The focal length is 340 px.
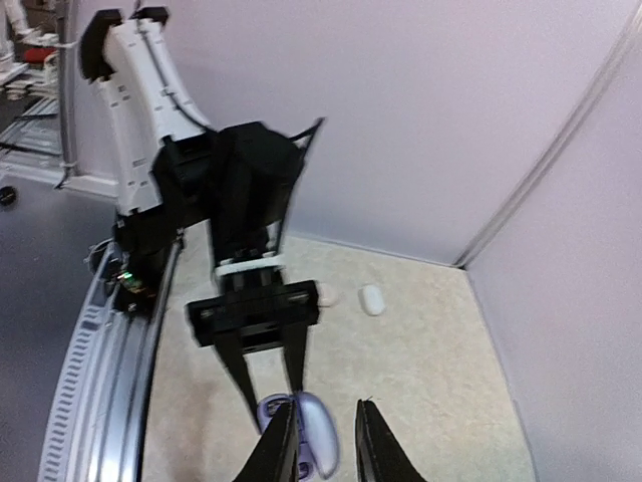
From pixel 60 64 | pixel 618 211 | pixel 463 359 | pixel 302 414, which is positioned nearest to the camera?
pixel 302 414

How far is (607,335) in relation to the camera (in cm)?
46.7

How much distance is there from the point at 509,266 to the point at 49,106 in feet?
4.378

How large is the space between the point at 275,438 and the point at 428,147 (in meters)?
0.674

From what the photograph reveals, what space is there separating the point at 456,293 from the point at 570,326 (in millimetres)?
301

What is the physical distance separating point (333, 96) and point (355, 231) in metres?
0.341

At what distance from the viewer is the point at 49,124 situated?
2.228ft

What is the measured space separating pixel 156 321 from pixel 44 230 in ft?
0.975

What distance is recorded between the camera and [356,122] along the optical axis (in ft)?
2.001

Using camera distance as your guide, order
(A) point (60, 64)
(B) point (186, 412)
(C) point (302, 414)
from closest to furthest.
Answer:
(C) point (302, 414) < (B) point (186, 412) < (A) point (60, 64)

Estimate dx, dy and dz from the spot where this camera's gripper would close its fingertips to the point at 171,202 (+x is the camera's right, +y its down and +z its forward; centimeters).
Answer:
(-14.5, -8.8, 20.9)

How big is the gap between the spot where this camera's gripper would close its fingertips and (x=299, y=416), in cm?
11.6

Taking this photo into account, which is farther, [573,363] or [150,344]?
[573,363]

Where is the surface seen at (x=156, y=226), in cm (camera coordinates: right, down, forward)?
(-23.1, -1.8, 44.0)

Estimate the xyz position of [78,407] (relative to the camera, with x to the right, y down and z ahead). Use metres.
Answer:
(-0.329, 0.226, 0.341)

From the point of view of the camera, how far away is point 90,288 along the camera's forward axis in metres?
0.467

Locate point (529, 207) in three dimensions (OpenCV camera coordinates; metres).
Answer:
(0.502, -0.078, 0.726)

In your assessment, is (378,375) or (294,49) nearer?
(294,49)

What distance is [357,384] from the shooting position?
537 mm

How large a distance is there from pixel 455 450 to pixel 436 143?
0.592m

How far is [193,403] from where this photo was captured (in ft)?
1.376

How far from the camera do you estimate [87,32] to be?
0.980 feet

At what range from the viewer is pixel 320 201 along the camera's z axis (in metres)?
0.738

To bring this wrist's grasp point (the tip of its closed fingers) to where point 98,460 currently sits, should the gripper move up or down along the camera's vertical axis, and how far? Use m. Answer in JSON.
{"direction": "down", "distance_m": 0.229}

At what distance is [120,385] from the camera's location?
392 millimetres

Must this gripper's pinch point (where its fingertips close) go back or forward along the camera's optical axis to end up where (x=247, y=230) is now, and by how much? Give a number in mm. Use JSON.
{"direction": "forward", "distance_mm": 178}

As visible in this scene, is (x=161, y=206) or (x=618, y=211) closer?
(x=161, y=206)
